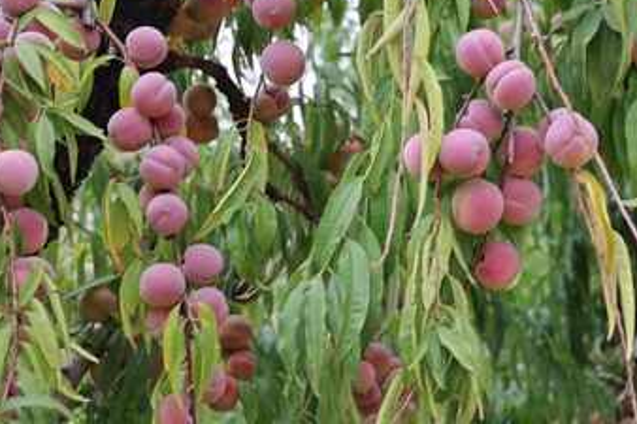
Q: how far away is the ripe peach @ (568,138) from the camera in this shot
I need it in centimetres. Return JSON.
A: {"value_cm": 247.6}
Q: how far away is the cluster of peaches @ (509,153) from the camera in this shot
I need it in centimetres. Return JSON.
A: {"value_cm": 256.2}
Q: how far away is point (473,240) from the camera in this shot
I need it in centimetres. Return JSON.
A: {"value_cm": 259.1}
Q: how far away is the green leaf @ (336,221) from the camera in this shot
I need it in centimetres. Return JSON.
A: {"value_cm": 263.5}
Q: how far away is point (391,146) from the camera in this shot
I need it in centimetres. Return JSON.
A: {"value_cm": 263.1}
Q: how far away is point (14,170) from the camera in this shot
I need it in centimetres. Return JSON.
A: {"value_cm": 256.3}
